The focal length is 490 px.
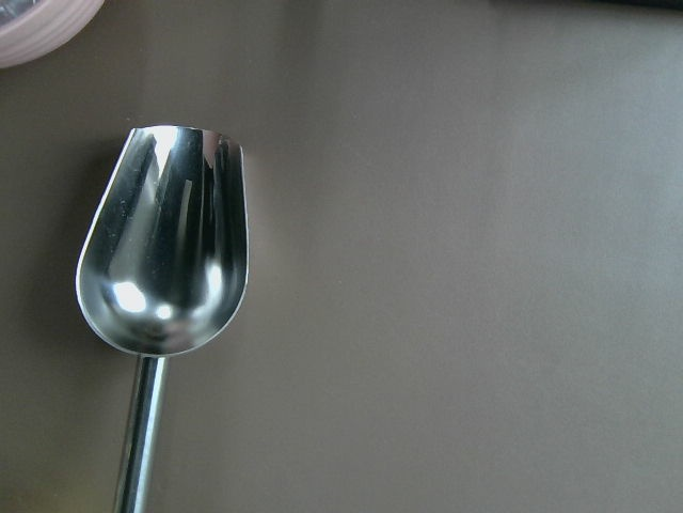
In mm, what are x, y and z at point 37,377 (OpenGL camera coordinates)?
(-199, -80, -322)

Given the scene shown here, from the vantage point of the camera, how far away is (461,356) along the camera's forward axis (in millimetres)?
348

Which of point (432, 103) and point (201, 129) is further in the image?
point (432, 103)

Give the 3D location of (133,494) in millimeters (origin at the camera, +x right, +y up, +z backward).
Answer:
(-116, -133, -273)

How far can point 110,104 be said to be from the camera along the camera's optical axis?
1.059ft

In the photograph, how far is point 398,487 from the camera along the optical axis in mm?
345

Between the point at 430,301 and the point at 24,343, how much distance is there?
27.1 centimetres

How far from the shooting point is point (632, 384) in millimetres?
360

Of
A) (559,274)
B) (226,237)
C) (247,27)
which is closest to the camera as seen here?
(226,237)

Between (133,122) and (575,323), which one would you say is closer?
(133,122)

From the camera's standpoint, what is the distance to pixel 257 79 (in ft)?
1.087

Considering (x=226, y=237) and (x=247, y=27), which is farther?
(x=247, y=27)

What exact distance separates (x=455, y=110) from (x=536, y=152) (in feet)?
0.214

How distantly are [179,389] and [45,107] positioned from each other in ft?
0.669

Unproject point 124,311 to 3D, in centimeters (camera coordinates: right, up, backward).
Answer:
(-13.0, -3.4, -29.4)

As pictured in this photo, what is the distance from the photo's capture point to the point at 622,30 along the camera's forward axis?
13.94 inches

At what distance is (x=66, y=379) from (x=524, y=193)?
0.335m

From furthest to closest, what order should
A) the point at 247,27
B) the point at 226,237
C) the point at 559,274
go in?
the point at 559,274 → the point at 247,27 → the point at 226,237

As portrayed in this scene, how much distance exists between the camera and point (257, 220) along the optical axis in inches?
13.12

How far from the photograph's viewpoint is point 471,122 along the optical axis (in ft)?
1.133

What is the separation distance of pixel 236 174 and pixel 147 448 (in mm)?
169

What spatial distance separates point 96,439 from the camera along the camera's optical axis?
1.069 ft

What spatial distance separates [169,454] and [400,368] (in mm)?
167
